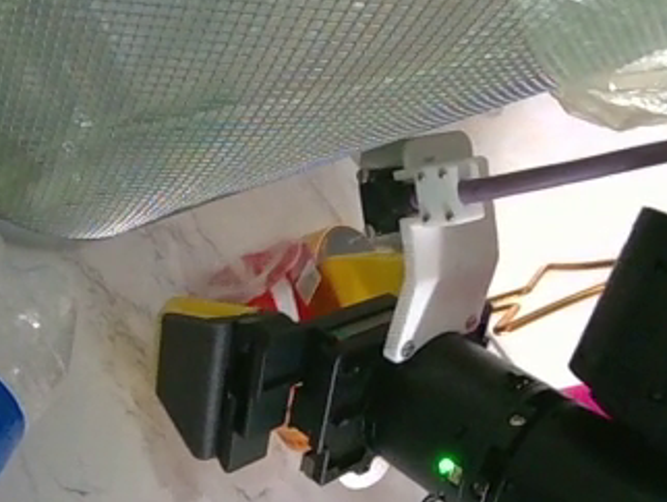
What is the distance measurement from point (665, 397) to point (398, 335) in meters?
0.09

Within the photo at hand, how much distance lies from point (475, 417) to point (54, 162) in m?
0.16

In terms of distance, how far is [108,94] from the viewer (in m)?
0.23

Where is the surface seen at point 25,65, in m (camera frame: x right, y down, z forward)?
(-0.087, -0.052, 0.222)

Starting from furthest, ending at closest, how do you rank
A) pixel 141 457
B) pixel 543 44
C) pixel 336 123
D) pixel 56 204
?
pixel 141 457 → pixel 56 204 → pixel 336 123 → pixel 543 44

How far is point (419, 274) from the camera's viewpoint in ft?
0.93

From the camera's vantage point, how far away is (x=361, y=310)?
308 mm

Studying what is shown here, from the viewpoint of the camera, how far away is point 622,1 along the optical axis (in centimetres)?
19.0

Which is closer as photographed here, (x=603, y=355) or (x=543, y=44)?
(x=543, y=44)

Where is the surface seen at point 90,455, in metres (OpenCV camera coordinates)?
(-0.094, 0.079, 0.306)

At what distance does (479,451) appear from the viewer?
0.28 meters

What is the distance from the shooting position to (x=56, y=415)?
29.8 centimetres

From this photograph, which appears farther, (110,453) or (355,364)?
(110,453)

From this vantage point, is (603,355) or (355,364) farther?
(355,364)

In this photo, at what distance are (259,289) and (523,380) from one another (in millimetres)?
185

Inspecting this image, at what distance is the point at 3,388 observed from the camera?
20.9cm

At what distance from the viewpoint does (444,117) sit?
25.2cm

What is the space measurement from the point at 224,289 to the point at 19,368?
0.21 m

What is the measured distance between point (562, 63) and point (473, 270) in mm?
99

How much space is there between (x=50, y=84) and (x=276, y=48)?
68 millimetres

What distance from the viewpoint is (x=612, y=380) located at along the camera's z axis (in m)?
0.25

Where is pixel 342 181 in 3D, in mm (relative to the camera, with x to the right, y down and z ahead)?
(6, -52, 613)

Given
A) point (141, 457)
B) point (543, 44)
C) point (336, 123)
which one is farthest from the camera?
point (141, 457)
